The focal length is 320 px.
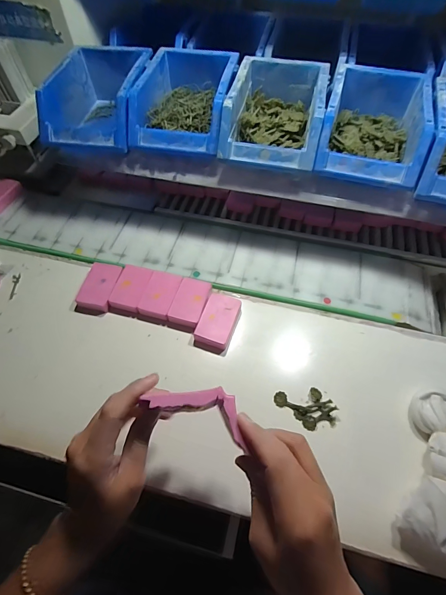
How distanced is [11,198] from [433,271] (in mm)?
712

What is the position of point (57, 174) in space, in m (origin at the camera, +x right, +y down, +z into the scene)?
(-0.314, -0.233, 0.607)

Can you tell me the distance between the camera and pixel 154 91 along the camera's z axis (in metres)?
0.456

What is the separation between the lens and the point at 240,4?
580 millimetres

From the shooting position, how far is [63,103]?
457 millimetres

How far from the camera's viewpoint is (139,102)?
422mm

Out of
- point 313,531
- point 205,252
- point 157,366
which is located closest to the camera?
point 313,531

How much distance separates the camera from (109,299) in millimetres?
443

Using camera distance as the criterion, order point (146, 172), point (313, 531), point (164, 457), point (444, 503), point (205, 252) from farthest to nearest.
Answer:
point (205, 252)
point (146, 172)
point (164, 457)
point (444, 503)
point (313, 531)

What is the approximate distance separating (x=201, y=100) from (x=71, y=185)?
0.978 feet

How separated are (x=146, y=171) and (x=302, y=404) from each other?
37.4cm

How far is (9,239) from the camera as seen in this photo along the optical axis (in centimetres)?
51.1

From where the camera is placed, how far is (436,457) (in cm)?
32.3

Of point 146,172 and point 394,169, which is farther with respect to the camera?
point 146,172

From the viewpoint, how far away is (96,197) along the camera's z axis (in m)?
0.595

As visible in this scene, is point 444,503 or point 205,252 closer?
point 444,503

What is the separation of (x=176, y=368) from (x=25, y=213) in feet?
1.271

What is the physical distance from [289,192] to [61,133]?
321 millimetres

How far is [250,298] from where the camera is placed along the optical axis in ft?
1.524

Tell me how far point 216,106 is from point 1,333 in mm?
411

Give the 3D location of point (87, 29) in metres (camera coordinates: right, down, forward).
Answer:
(-0.212, -0.421, 0.502)

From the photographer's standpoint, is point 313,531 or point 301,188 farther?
point 301,188

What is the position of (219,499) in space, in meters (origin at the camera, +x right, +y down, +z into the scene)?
(-0.003, 0.210, 0.333)
